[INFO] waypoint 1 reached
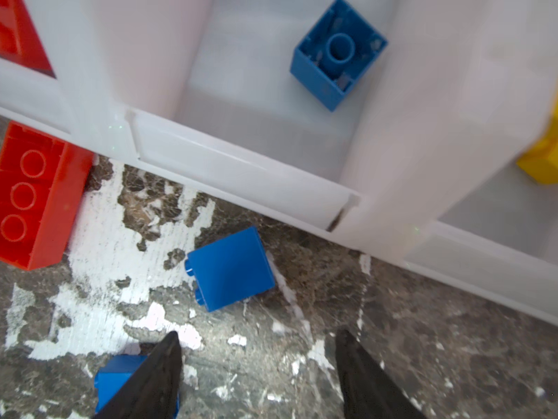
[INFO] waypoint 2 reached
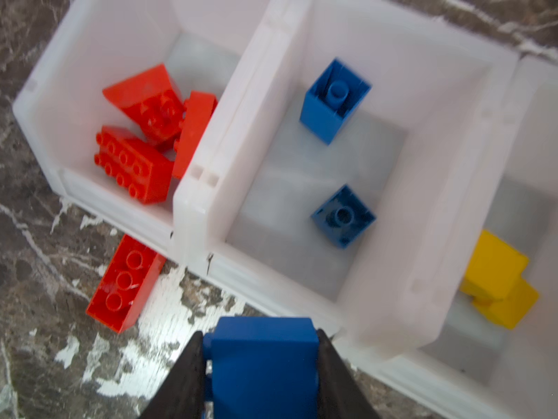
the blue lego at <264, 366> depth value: 7.9 centimetres
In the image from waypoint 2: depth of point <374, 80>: 17.0 centimetres
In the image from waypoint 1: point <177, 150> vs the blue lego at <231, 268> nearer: point <177, 150>
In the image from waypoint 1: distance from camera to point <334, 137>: 13.8 centimetres
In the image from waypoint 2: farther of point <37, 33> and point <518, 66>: point <37, 33>
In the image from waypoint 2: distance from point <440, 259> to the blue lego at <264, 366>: 9.4 centimetres
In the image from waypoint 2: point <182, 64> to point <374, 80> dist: 16.4 centimetres
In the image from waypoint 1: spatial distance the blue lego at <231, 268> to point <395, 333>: 10.3 centimetres
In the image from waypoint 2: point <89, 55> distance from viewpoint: 14.2 centimetres
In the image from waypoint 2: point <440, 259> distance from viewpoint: 11.9 centimetres
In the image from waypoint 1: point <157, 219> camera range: 13.3 centimetres
